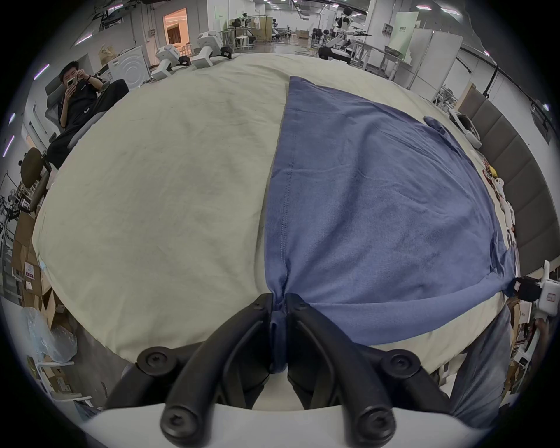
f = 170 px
Q1. Measure the straight-line distance from the spot at pixel 377,118 to the spot at pixel 193,101.
(A) 14.5 inches
(B) 31.8 inches
(C) 6.7 inches
A1. A

Q2. Depth check: which is nearer the camera, the spot at pixel 385,128 or the spot at pixel 316,237?
(A) the spot at pixel 385,128
(B) the spot at pixel 316,237
A2. B

Q3. What is the distance between the camera and the spot at pixel 193,101?
(A) 9.5 inches
(B) 6.5 inches
A3. A

Q4. Has the spot at pixel 400,143 got more than 5.4 inches of space between it and the camera?
(A) Yes
(B) No
A4. A

